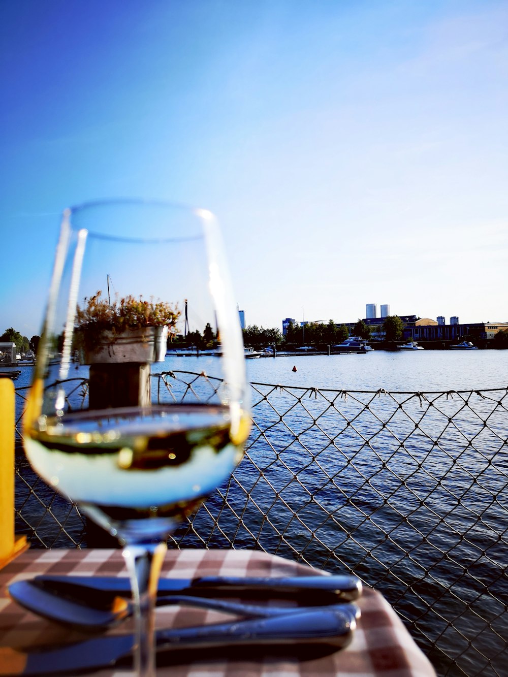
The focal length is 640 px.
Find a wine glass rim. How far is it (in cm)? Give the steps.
Location: (138, 202)
Edges: (62, 213), (215, 219)
Span in pixels = sqrt((215 - 62)^2 + (219 - 213)^2) = 153 px
True span ≈ 7.1 cm
Distance from the camera = focal length * true span / span in pixels = 640 * 7.1 / 153 = 29.7 cm
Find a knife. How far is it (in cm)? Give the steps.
Location: (209, 586)
Edges: (32, 581), (360, 589)
Span in pixels = sqrt((360 - 32)^2 + (589 - 581)^2) = 328 px
True span ≈ 18.5 cm
Distance from the camera = focal length * true span / span in pixels = 640 * 18.5 / 328 = 36.1 cm
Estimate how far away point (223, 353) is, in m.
0.296
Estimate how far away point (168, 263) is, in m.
0.310
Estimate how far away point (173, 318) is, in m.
0.337
